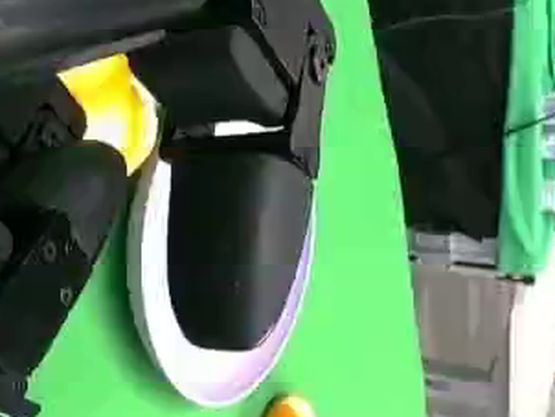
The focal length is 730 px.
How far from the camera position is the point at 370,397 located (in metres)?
0.745

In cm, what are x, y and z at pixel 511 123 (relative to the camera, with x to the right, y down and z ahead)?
(32.9, -12.0, 104.8)

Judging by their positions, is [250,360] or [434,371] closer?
[250,360]

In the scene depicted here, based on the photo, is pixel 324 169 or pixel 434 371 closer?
pixel 324 169

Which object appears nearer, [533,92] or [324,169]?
[324,169]

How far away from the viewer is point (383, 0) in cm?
101.3

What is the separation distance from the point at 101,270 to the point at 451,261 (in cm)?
92.6

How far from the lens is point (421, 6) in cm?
99.8

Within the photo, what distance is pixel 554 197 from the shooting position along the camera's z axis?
3.688 feet

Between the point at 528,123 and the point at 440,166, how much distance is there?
5.63 inches

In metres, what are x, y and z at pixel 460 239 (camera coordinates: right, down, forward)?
(0.288, 0.050, 1.174)

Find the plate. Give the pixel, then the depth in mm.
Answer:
(215, 381), 438 mm

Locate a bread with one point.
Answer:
[109,103]

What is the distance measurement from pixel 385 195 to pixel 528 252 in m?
0.483

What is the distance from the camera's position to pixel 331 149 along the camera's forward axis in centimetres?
60.8

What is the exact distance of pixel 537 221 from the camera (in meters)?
1.122

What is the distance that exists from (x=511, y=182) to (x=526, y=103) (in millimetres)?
121

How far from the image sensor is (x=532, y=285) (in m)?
1.173

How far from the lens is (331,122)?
23.83 inches
